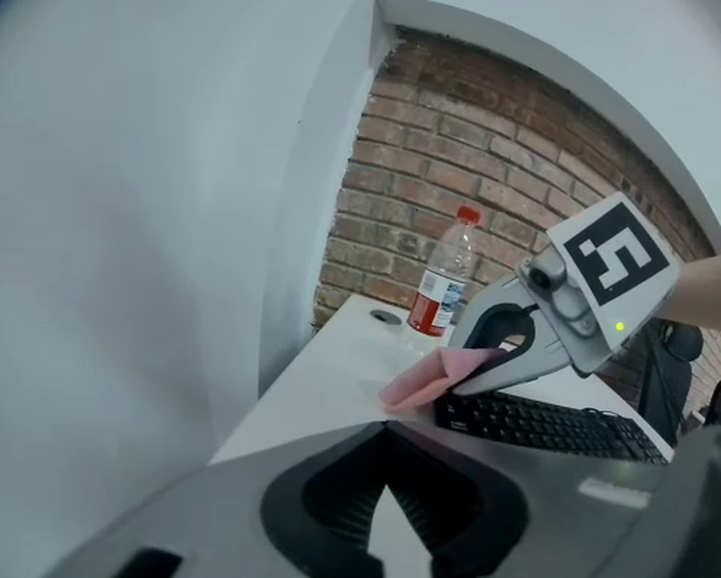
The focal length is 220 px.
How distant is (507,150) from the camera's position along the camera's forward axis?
16.26 inches

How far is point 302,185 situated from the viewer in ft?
1.25

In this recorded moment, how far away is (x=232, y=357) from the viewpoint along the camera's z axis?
40.0 cm

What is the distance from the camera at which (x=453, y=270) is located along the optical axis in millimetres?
289

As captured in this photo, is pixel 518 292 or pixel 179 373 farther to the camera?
pixel 179 373

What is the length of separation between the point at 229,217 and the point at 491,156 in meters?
0.54

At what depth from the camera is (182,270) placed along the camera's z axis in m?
0.32

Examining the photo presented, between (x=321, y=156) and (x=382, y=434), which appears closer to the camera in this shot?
(x=382, y=434)

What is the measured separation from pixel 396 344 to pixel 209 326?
1.145 ft

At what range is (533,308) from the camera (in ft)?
0.48

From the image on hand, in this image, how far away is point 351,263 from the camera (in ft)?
1.74

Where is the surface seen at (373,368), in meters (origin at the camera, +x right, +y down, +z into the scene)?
(0.015, 0.097, 0.256)

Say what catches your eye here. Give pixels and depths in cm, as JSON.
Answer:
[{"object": "cloth", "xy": [418, 384], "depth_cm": 15.8}, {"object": "keyboard", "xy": [547, 421], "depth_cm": 16.9}]

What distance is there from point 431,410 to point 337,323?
0.21m

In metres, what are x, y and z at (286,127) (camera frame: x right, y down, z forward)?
(-0.117, -0.253, 0.302)

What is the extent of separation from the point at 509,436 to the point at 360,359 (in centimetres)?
18.9

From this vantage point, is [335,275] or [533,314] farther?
[335,275]

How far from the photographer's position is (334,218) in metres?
0.52
